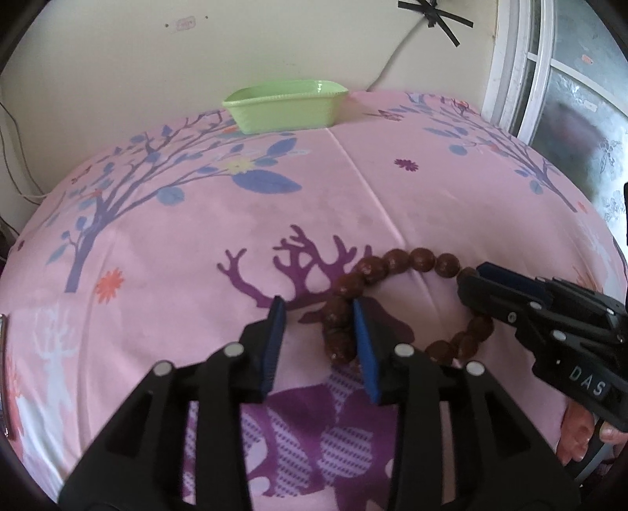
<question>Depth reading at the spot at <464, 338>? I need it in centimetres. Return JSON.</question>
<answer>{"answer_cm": 10.5}</answer>
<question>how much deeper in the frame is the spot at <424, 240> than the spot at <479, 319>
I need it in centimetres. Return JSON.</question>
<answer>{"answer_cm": 5.0}</answer>
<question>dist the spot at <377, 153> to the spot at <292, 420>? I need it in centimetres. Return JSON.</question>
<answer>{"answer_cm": 25.5}</answer>
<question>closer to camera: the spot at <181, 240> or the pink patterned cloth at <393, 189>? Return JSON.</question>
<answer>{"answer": "spot at <181, 240>"}</answer>
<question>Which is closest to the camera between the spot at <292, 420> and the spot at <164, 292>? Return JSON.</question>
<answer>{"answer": "spot at <292, 420>"}</answer>
